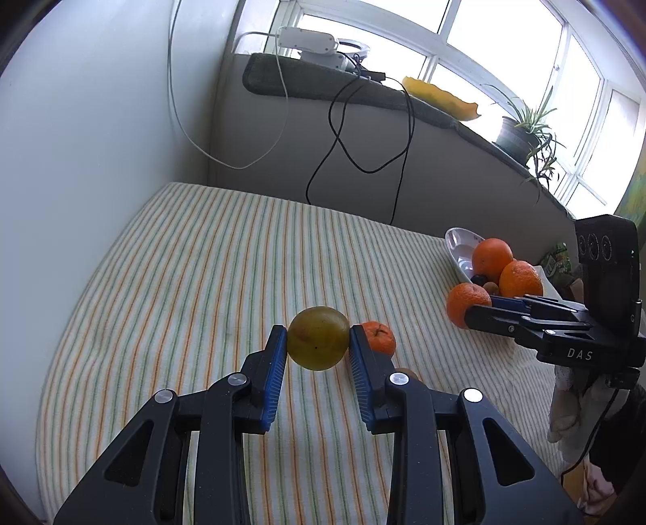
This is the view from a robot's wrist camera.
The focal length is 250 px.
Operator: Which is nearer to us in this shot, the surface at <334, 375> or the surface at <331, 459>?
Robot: The surface at <331, 459>.
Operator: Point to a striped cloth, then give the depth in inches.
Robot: <202, 259>, 8.2 in
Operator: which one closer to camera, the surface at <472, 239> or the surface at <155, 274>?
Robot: The surface at <155, 274>.
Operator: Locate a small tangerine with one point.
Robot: <380, 337>
